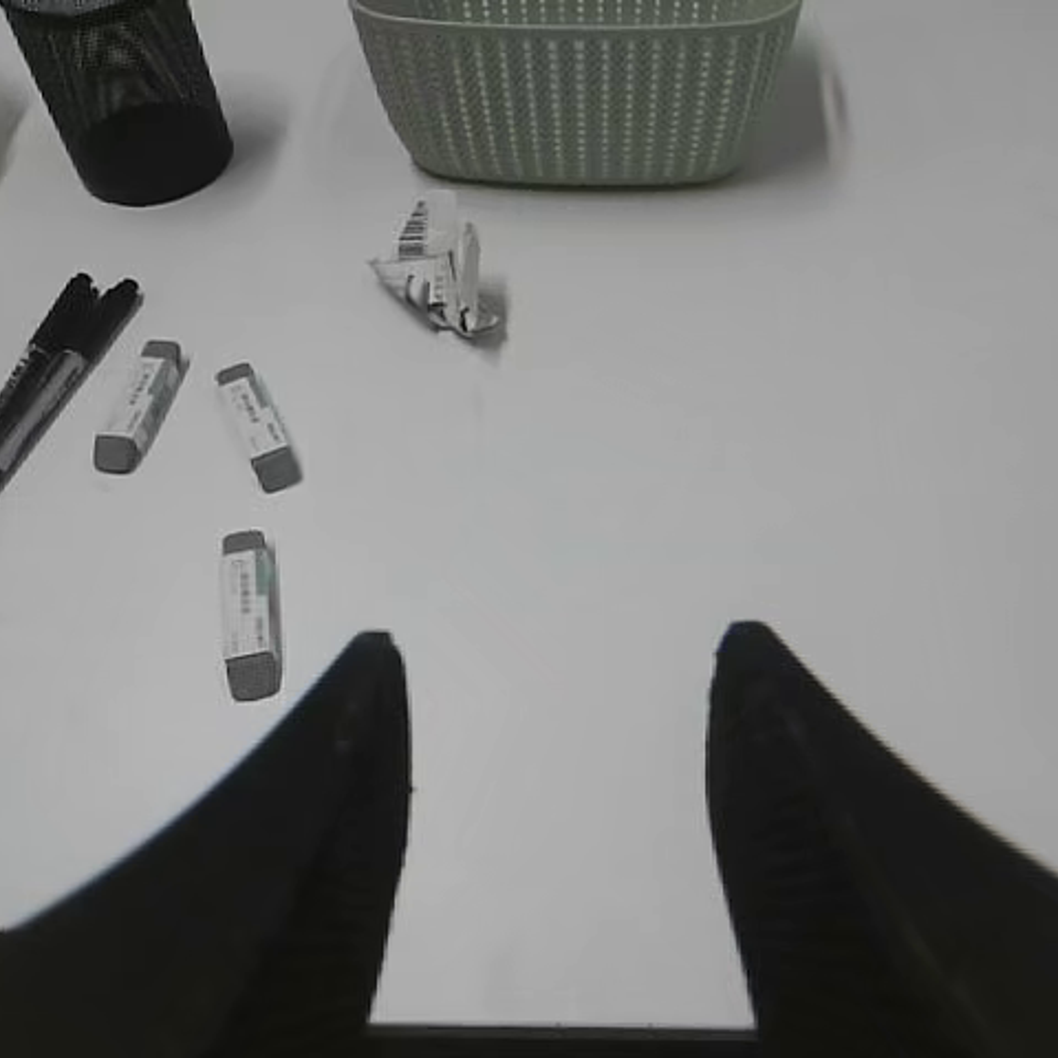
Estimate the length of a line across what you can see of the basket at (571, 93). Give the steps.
Real span ≈ 17.0 cm
Edge pixels: (380, 92), (770, 92)
Span in pixels = 770 - 380 = 390 px
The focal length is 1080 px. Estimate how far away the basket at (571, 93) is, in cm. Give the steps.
Distance from the camera = focal length * real span / span in pixels = 1080 * 17.0 / 390 = 47.1 cm
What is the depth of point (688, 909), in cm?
31.3
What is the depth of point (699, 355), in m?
0.44
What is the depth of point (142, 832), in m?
0.33
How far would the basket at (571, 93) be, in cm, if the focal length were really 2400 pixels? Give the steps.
Distance from the camera = focal length * real span / span in pixels = 2400 * 17.0 / 390 = 104.6 cm
